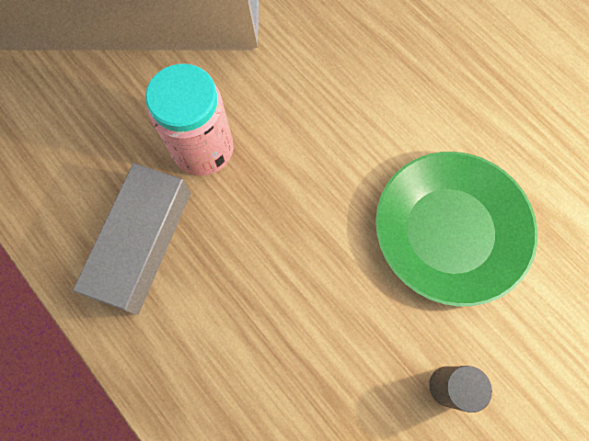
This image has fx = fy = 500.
Measured from the camera, the cylinder at (461, 388) is 43 centimeters away.
Looking through the camera, the plate at (456, 229) is about 53 centimeters away.
Relative to the camera, the spot at pixel (7, 43) is deeper than the jar at (190, 118) by 13 centimeters.
Measured in 3D, the distance from the plate at (456, 229) to the jar at (190, 118) is 29 centimeters.
The spot at pixel (155, 210) lies at a distance from the cylinder at (461, 388) of about 32 centimeters.
Between the spot at pixel (34, 299) and the block at (133, 239), the lens is nearest to the block at (133, 239).
The spot at pixel (433, 235) lies at roughly 52 centimeters from the camera.
The scene depth at the spot at pixel (401, 225) is 52 centimeters.
